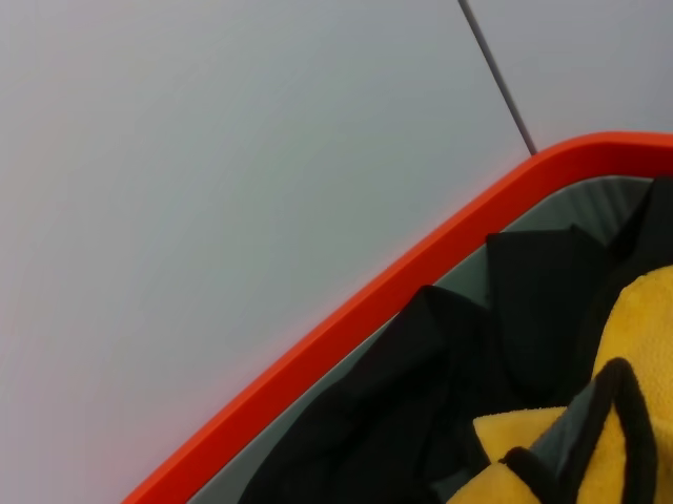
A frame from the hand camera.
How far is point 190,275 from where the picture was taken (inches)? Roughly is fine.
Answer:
I'd estimate 13 in.
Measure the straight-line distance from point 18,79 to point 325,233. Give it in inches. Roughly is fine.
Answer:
I get 7 in.
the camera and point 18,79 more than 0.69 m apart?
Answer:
nope
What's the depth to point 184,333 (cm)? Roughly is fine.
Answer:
I'd say 35 cm.
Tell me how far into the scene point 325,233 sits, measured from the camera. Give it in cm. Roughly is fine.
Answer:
36 cm, roughly.
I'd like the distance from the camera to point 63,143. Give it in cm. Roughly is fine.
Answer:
Looks like 29 cm.
